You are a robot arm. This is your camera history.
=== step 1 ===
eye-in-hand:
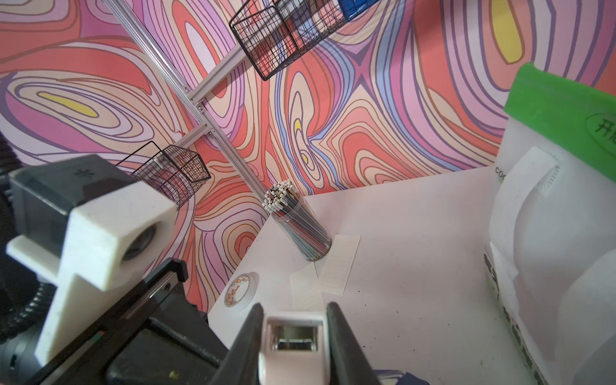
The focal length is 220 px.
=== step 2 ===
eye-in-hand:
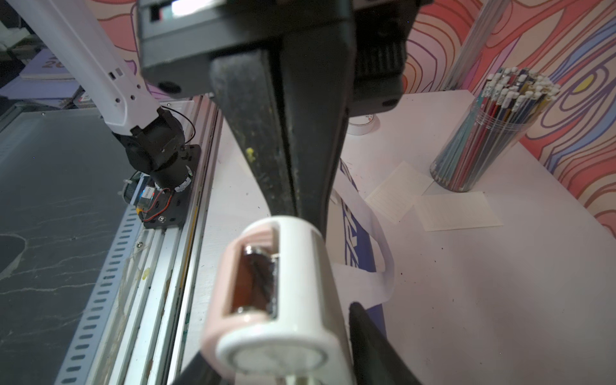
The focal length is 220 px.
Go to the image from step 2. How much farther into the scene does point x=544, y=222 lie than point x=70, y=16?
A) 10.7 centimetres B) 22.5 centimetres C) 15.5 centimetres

C

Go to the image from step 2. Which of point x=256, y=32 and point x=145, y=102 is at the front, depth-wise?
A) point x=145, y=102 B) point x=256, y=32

B

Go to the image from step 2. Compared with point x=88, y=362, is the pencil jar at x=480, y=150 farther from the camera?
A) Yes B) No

A

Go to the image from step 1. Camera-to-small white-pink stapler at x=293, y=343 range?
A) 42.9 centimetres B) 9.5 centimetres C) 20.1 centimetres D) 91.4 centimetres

B

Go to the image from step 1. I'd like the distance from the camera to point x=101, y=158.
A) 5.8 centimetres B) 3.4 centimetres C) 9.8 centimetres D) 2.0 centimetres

C

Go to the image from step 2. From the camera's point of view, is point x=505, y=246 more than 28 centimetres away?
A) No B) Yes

B

